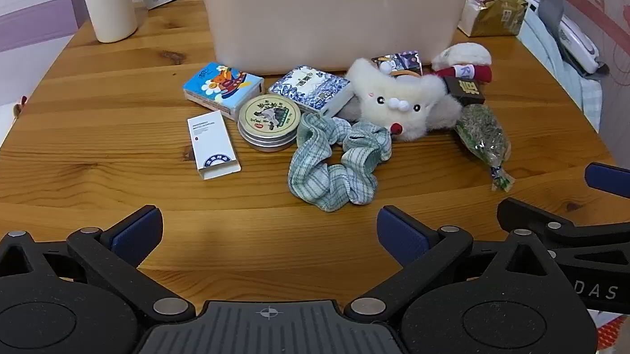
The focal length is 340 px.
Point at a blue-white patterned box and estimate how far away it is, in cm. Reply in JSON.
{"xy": [314, 89], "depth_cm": 28.3}
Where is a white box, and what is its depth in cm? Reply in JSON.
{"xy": [213, 145], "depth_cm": 25.9}
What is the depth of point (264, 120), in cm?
27.0
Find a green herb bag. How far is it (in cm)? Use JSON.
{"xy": [484, 145], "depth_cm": 23.9}
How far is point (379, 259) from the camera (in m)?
0.202
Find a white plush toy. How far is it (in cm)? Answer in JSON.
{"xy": [399, 104], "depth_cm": 25.5}
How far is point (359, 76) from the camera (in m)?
0.281
